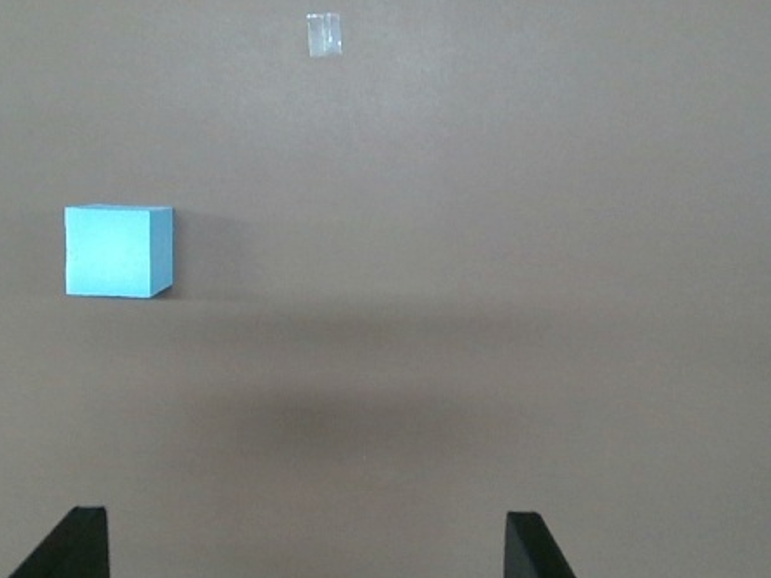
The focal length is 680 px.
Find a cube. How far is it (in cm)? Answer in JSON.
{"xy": [115, 251], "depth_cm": 47.1}
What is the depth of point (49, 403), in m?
0.551
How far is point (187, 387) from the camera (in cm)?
54.7
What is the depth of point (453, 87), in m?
0.501
